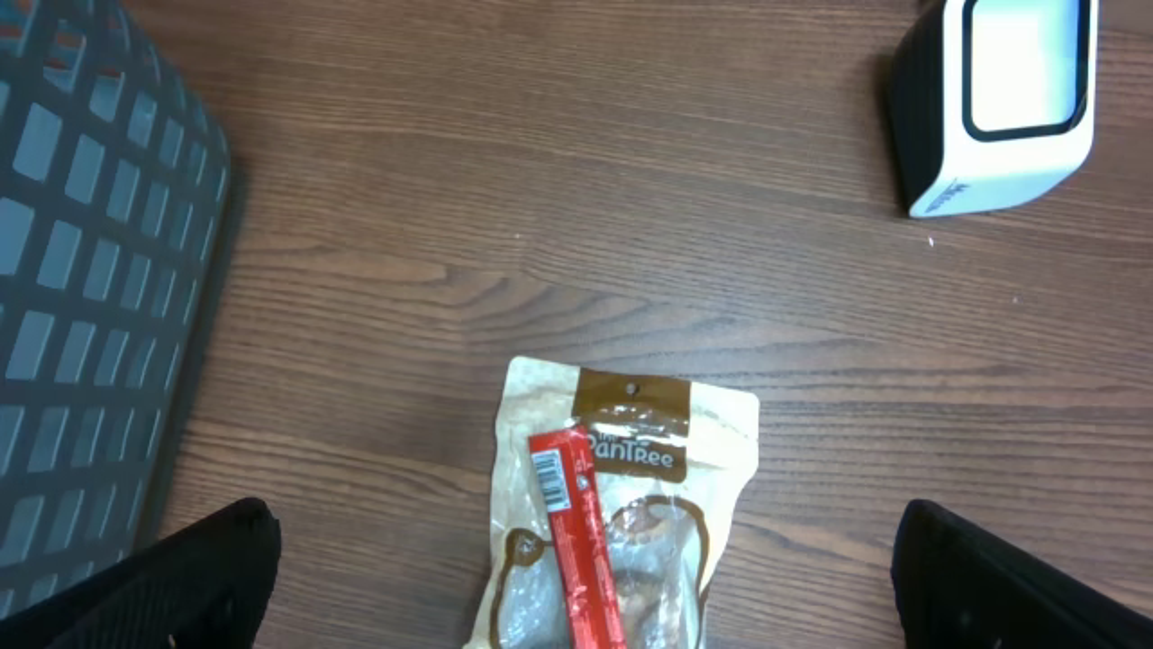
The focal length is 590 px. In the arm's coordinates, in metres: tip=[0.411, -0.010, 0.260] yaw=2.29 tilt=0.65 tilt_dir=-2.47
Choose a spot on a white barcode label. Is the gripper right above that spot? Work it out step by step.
White barcode label: pixel (546, 460)
Going straight down, the gripper lands at: (560, 469)
Error right in the image ≈ -0.007 m
Error up in the image ≈ 0.005 m
Image right, in the arm's axes = (cos(yaw), sin(yaw)) = (cos(2.29), sin(2.29)) = (-0.659, 0.752)
Image up, in the arm's axes = (-sin(yaw), cos(yaw)) = (-0.752, -0.659)
Move = error right * image right + error up * image up = -0.007 * (-0.659, 0.752) + 0.005 * (-0.752, -0.659) = (0.001, -0.009) m
New position = tip + move = (0.411, -0.010) + (0.001, -0.009) = (0.412, -0.019) m
Length of the move = sqrt(0.001^2 + (-0.009)^2) = 0.009 m
Lined up (within 0.02 m)? 0.009 < 0.02, so yes
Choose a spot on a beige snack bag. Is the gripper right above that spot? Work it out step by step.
Beige snack bag: pixel (674, 429)
Going straight down, the gripper lands at: (560, 469)
Error right in the image ≈ 0.067 m
Error up in the image ≈ 0.022 m
Image right, in the arm's axes = (cos(yaw), sin(yaw)) = (cos(2.29), sin(2.29)) = (-0.659, 0.752)
Image up, in the arm's axes = (-sin(yaw), cos(yaw)) = (-0.752, -0.659)
Move = error right * image right + error up * image up = 0.067 * (-0.659, 0.752) + 0.022 * (-0.752, -0.659) = (-0.061, 0.036) m
New position = tip + move = (0.411, -0.010) + (-0.061, 0.036) = (0.350, 0.026) m
Length of the move = sqrt((-0.061)^2 + 0.036^2) = 0.071 m
Lined up (within 0.02 m)? 0.071 >= 0.02, so no
